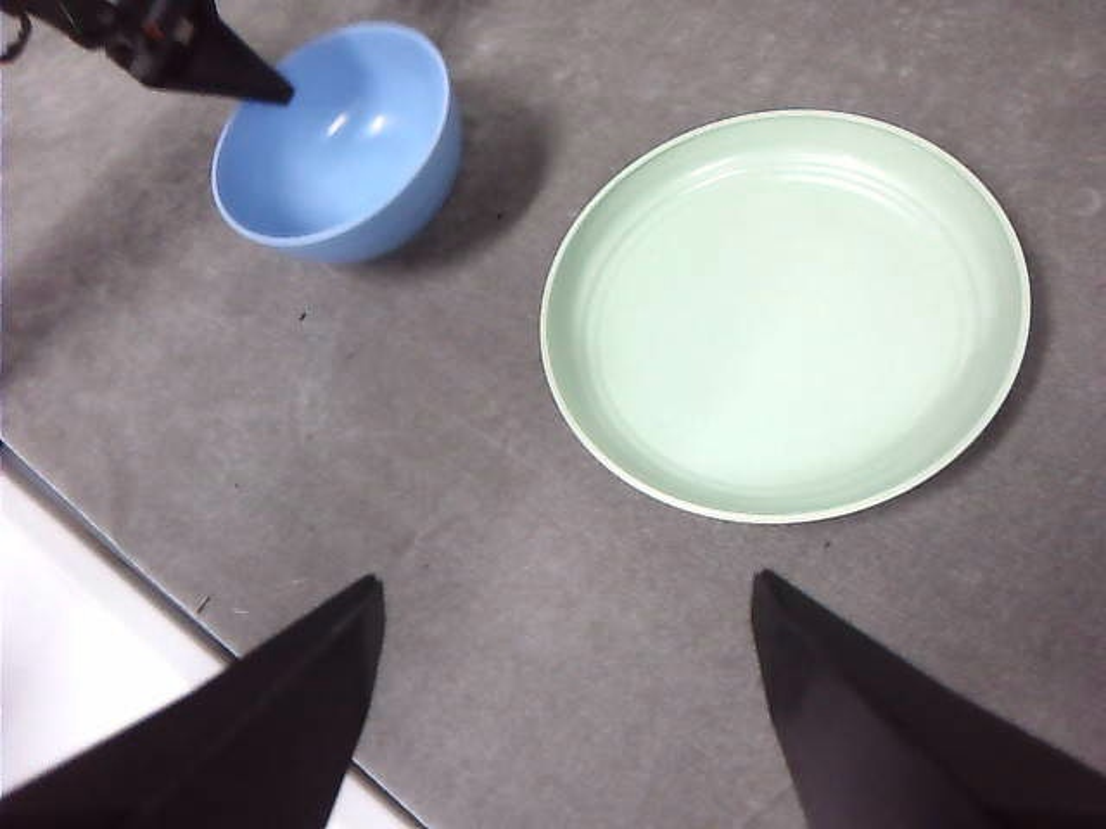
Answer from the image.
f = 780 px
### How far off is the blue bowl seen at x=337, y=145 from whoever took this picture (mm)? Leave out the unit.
461

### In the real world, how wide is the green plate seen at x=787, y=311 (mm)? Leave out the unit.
199

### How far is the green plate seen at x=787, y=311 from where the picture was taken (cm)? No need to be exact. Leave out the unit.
35

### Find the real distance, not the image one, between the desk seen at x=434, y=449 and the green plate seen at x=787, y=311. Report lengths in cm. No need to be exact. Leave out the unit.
18

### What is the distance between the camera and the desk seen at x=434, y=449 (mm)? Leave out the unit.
376

